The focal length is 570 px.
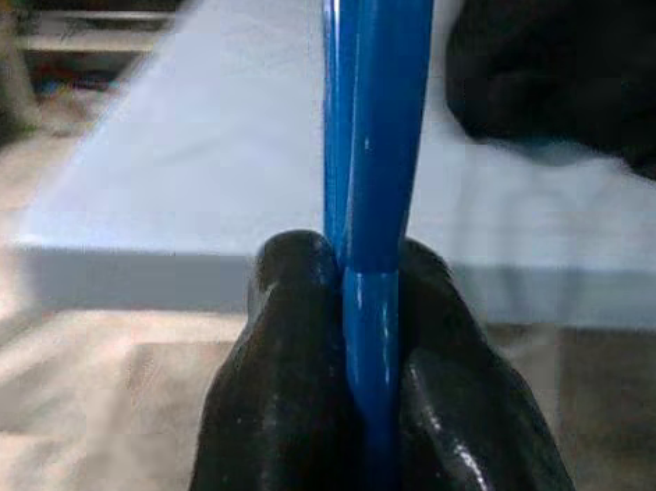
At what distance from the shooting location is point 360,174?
0.206 feet

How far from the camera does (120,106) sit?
44.0 centimetres

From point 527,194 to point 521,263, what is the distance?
0.257ft

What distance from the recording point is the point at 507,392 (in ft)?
0.201

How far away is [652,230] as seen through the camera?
34.1cm

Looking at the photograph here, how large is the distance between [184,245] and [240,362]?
237mm

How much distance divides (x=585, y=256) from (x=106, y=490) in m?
0.932

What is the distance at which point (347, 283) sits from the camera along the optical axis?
0.225 ft

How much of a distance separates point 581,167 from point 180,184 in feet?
0.902

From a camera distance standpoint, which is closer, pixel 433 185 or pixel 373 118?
pixel 373 118

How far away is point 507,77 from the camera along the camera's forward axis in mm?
392

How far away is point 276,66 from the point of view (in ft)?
1.798

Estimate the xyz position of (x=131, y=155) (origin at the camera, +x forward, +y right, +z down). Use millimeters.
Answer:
(369, -130, -60)

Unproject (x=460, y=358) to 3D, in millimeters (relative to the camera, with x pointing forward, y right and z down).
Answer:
(63, 15, 12)

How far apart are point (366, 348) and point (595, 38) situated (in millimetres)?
442

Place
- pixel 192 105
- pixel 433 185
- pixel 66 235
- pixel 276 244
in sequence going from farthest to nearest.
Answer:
pixel 192 105, pixel 433 185, pixel 66 235, pixel 276 244

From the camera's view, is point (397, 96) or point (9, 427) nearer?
point (397, 96)

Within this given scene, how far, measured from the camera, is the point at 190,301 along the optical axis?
30.5cm

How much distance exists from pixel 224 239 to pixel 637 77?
1.014 ft

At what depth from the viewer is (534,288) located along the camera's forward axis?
0.308m

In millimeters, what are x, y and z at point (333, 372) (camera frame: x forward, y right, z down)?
(63, 1, 14)

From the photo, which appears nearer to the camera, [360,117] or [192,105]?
[360,117]

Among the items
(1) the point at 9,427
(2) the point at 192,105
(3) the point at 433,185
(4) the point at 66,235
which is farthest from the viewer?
(1) the point at 9,427
